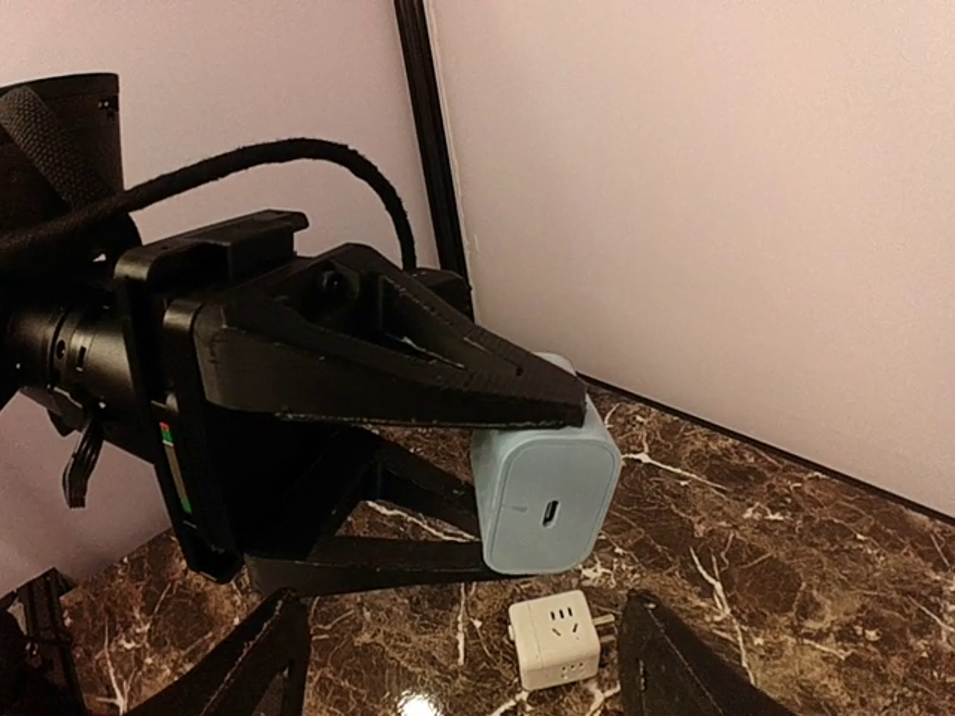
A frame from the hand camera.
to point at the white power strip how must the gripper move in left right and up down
right: 6.2 centimetres, then down: 22.4 centimetres
